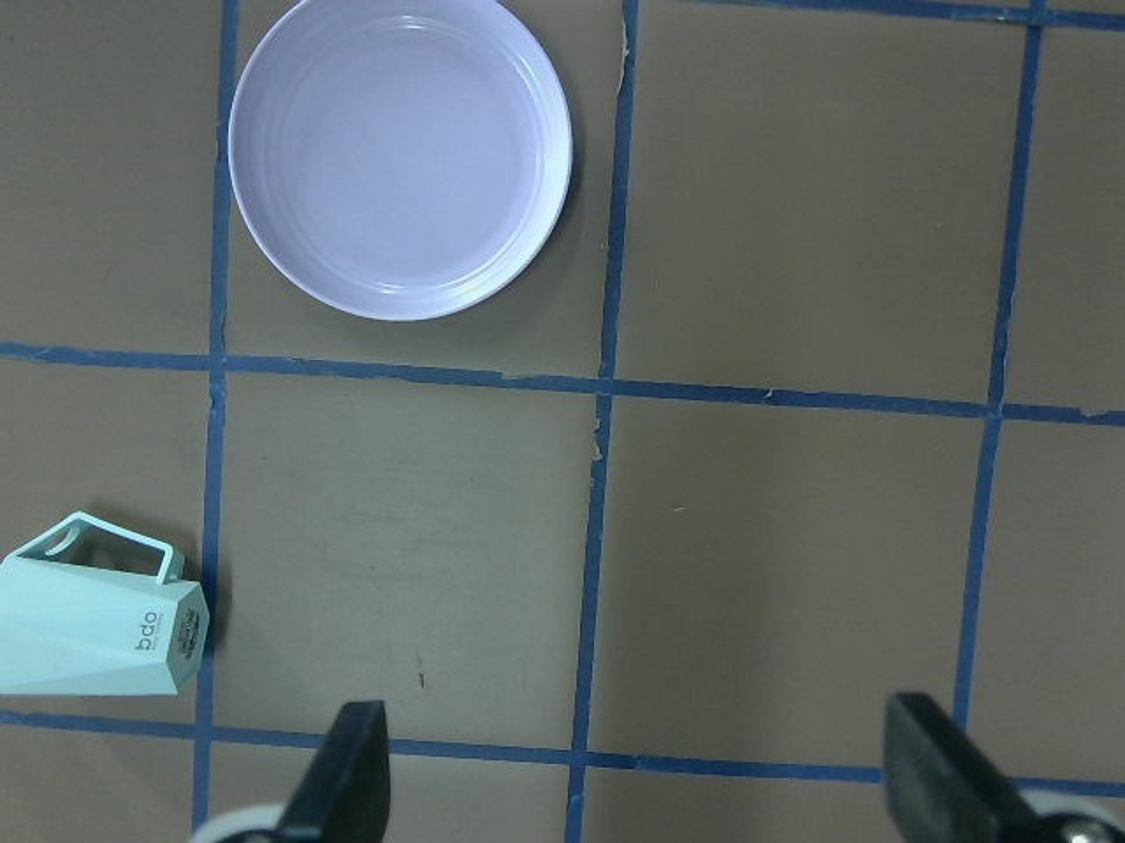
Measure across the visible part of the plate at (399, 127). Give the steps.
Real size: about 20.0 cm
Opposite edges: (229, 160), (570, 160)
Size in pixels = 570 - 229 = 341 px
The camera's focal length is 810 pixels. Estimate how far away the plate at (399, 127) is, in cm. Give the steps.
Distance from the camera = focal length * real size / size in pixels = 810 * 20.0 / 341 = 47.5 cm
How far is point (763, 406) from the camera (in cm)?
50.6
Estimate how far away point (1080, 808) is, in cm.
52.4
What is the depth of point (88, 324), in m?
0.508
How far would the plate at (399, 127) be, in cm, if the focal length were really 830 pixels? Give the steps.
Distance from the camera = focal length * real size / size in pixels = 830 * 20.0 / 341 = 48.7 cm
